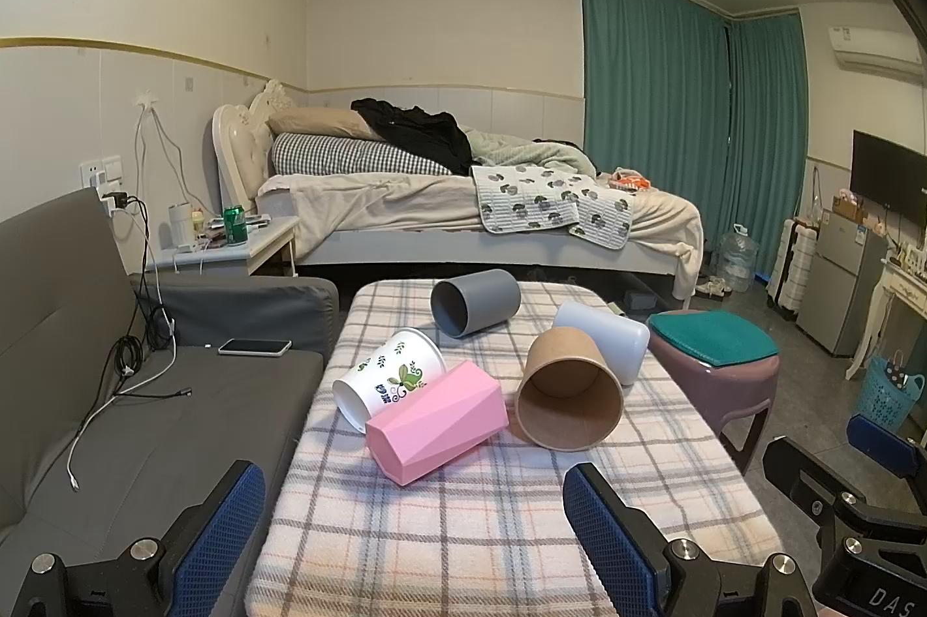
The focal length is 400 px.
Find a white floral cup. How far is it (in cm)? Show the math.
Location: (386, 379)
Endpoints: (339, 410), (433, 343)
Size in pixels = √((433 − 339)² + (410 − 343)²) = 115 px
Real size ≈ 10.0 cm
Depth = focal length × real size ÷ size in pixels = 400 × 10.0 ÷ 115 = 34.8 cm
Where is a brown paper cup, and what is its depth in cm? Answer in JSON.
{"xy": [568, 389], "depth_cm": 36.8}
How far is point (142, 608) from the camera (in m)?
0.048
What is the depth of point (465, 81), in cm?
237.0
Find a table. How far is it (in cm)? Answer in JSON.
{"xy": [493, 562], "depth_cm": 22.6}
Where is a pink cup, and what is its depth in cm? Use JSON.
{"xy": [438, 432], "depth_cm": 27.2}
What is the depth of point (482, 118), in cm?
250.6
